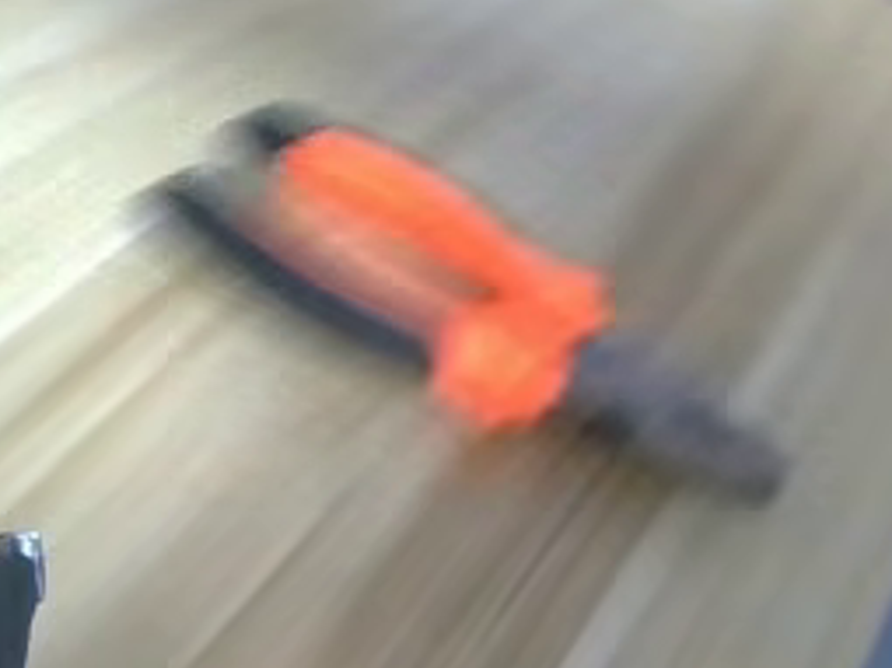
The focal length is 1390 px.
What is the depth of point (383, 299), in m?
0.316
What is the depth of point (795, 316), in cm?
35.8
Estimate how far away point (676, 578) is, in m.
0.295
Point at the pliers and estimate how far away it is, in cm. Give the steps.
Location: (316, 208)
Edges: (231, 152), (768, 499)
Apparent size = √((768 − 231)² + (499 − 152)²) = 639 px
Physical size ≈ 15.7 cm
Distance from the camera = focal length × physical size / apparent size = 1390 × 15.7 / 639 = 34.2 cm
